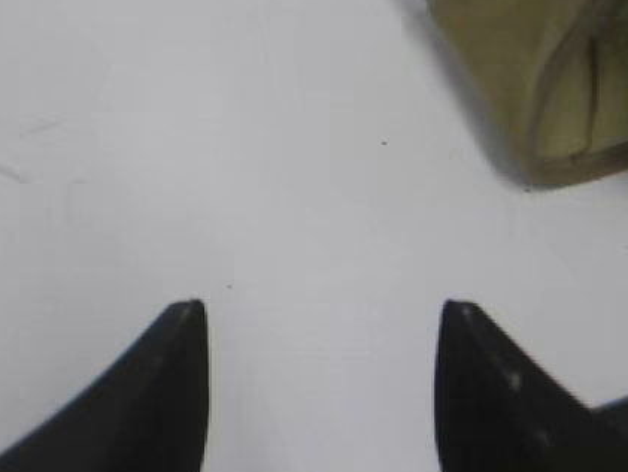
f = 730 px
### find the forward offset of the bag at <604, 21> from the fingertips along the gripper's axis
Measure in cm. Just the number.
23.2

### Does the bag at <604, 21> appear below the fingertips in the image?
no

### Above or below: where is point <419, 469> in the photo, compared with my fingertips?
below

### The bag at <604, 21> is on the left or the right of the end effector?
right

